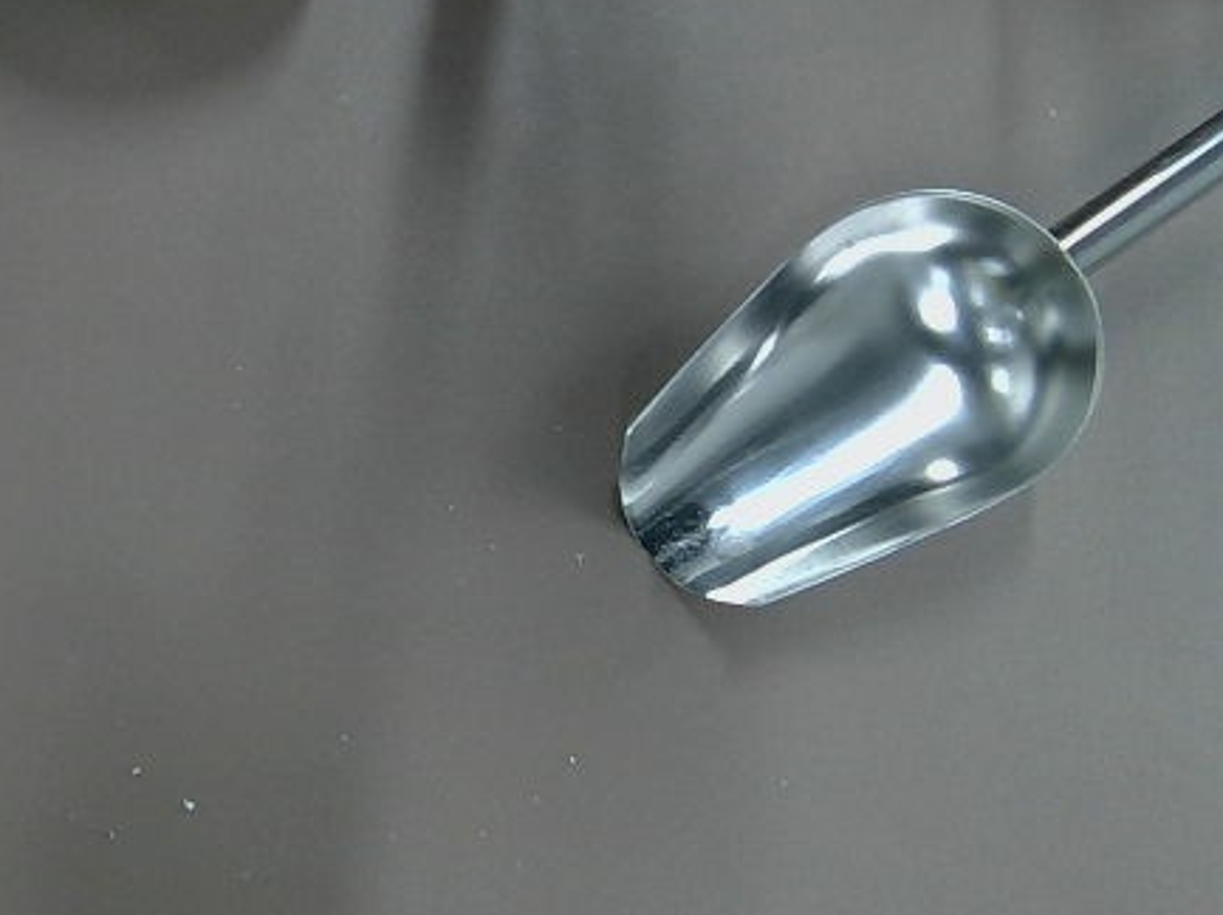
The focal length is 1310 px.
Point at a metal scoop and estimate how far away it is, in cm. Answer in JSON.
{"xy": [899, 382], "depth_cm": 40.0}
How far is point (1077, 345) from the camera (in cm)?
38.6
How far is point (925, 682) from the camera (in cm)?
40.6
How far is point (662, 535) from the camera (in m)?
0.408
